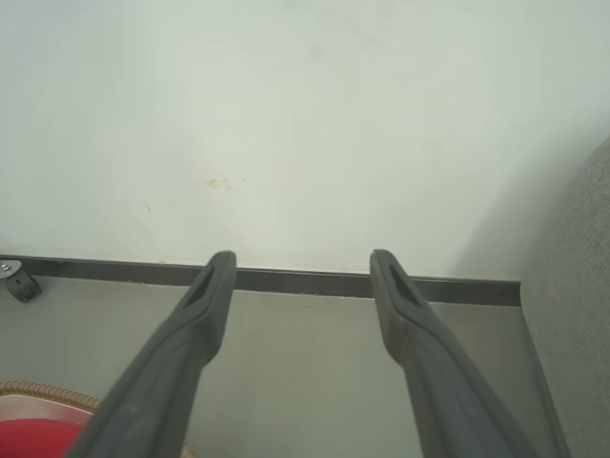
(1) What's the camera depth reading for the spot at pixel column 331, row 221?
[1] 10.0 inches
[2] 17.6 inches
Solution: 2
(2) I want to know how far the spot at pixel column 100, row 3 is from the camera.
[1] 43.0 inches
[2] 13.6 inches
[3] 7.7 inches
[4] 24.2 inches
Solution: 2
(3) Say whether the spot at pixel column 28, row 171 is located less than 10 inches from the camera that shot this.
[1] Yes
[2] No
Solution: 2
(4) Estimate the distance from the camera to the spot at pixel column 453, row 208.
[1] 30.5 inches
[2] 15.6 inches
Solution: 2
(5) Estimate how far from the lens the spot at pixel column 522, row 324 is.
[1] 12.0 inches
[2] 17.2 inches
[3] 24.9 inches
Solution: 2
